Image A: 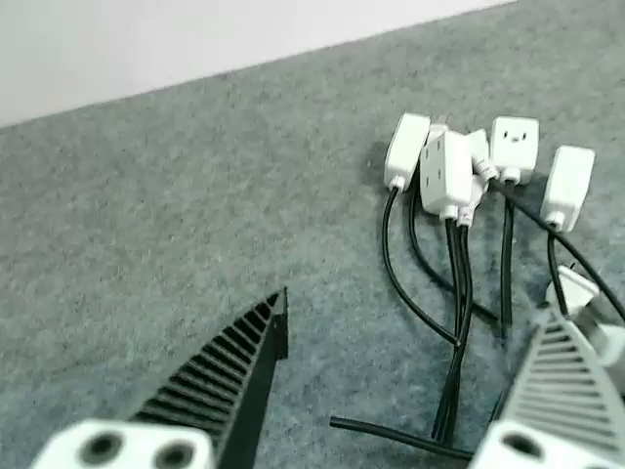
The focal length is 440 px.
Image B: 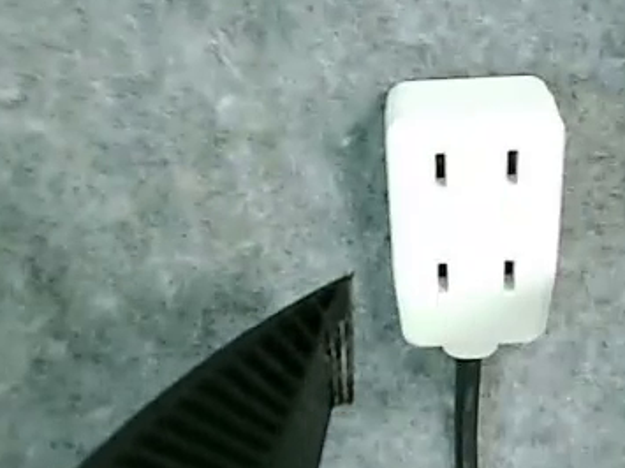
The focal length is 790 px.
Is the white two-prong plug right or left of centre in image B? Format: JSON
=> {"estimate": "right"}
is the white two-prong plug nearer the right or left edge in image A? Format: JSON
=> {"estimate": "right"}
